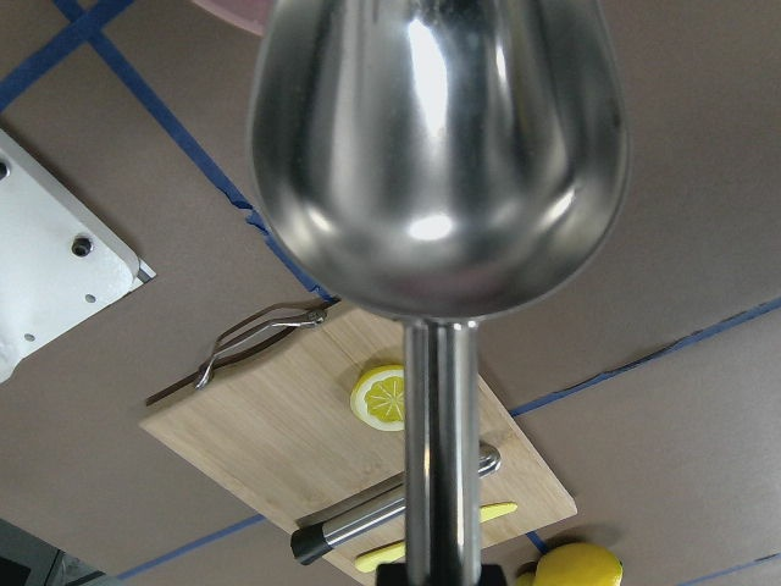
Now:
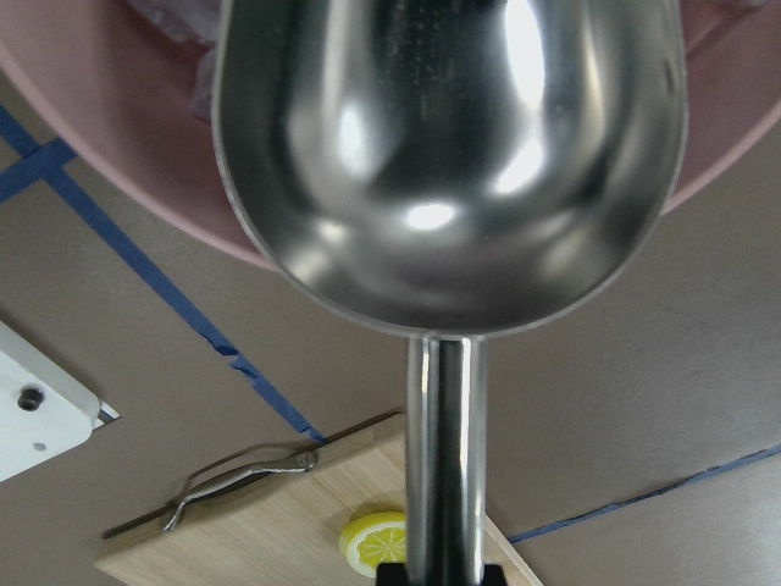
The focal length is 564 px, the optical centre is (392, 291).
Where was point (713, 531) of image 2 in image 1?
[705, 407]
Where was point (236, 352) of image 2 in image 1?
[250, 207]
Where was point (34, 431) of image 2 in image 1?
[85, 281]
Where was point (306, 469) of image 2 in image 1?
[317, 322]
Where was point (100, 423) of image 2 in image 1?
[139, 282]
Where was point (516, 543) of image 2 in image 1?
[517, 417]
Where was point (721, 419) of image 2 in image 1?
[696, 277]
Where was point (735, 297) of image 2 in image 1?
[691, 143]
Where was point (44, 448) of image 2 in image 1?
[94, 300]
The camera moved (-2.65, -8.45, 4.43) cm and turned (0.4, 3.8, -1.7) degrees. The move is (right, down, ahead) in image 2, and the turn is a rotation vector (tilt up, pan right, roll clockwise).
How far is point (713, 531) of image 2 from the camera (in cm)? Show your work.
In image 1: (705, 407)
Lens distortion: small
Without the rotation = (705, 407) rotated by (-0.4, -3.8, 1.7) degrees = (655, 416)
Disparity in y = 416 - 531 = -115 px
Pixels from centre = 416 - 291 = 125 px
Depth = (focal length × move down - pixels from centre × move ahead) / disparity = (564 × (-8.45) - 125 × 4.43) / (-115) = (-4765.8 - 553.75) / (-115) = -5319.55 / (-115) = 46.3 cm
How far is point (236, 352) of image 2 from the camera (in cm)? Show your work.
In image 1: (250, 207)
Lens distortion: small
Without the rotation = (250, 207) rotated by (-0.4, -3.8, 1.7) degrees = (212, 205)
Disparity in y = 205 - 352 = -147 px
Pixels from centre = 205 - 291 = -86 px
Depth = (focal length × move down - pixels from centre × move ahead) / disparity = (564 × (-8.45) - (-86) × 4.43) / (-147) = (-4765.8 - (-380.98)) / (-147) = -4384.82 / (-147) = 29.8 cm
